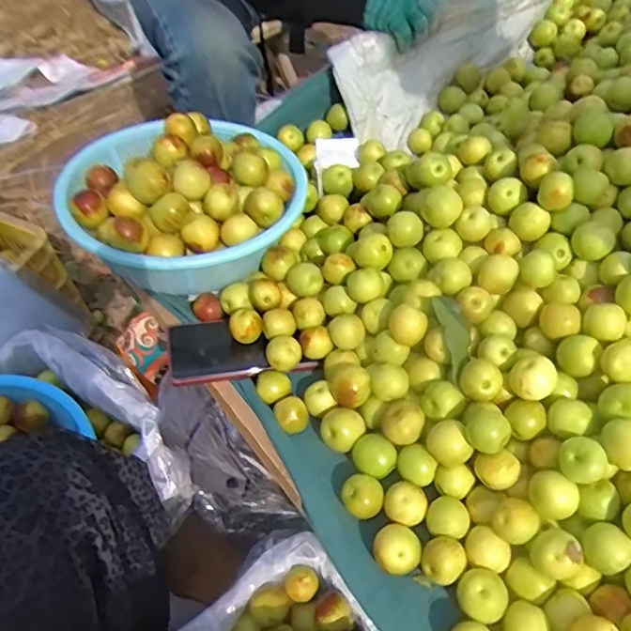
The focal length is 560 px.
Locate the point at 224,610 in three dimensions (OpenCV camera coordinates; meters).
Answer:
(-0.092, 0.298, 0.570)

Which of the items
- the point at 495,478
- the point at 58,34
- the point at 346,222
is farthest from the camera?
the point at 58,34

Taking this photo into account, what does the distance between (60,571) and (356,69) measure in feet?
2.154

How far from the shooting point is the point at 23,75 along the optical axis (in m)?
1.571

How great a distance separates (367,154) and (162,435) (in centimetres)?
43.3

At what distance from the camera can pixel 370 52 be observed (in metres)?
0.743

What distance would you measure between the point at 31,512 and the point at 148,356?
0.436m

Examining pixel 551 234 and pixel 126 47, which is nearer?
pixel 551 234

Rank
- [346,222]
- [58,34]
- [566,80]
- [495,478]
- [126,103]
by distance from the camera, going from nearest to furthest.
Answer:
[495,478] → [346,222] → [566,80] → [126,103] → [58,34]

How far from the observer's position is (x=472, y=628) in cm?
42.5

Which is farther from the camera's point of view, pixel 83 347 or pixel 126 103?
pixel 126 103

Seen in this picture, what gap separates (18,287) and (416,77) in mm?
624

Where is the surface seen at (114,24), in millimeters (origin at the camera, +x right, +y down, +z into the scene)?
(-653, -942, 1828)

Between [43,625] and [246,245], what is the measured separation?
0.350 m

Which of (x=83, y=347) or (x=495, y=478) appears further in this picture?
(x=83, y=347)

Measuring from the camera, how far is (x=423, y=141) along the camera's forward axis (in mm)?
785

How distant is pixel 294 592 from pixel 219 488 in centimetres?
14.5

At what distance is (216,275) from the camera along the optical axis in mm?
608

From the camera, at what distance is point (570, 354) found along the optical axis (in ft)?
1.646

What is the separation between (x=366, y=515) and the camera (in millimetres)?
488

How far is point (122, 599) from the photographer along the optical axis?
446 mm

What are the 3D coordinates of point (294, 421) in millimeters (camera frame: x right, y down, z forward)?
(-20, 101, 540)

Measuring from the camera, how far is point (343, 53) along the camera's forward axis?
0.745 m
